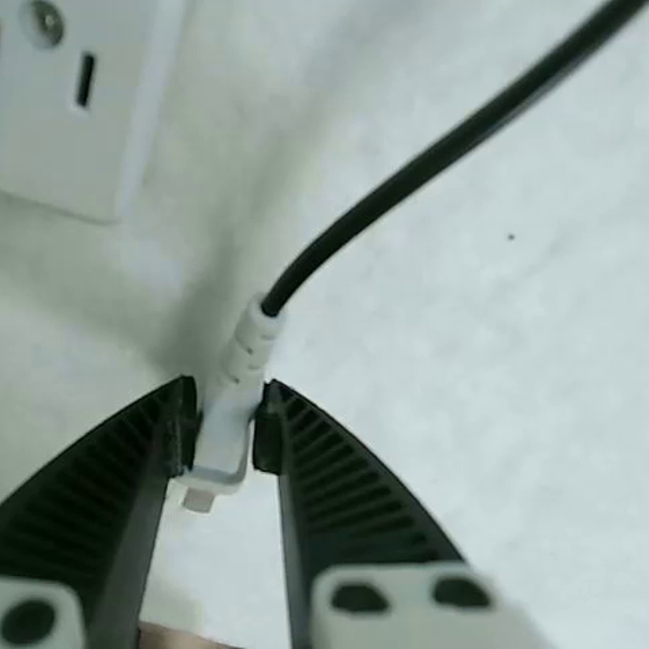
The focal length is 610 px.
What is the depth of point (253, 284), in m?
0.115
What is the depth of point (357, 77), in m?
0.093
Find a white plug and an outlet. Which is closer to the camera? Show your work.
White plug: at (233, 386), depth ≈ 11.7 cm
Outlet: at (41, 91), depth ≈ 7.6 cm
Depths: 7.6 < 11.7
Closer to the camera: outlet
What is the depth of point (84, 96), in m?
0.076
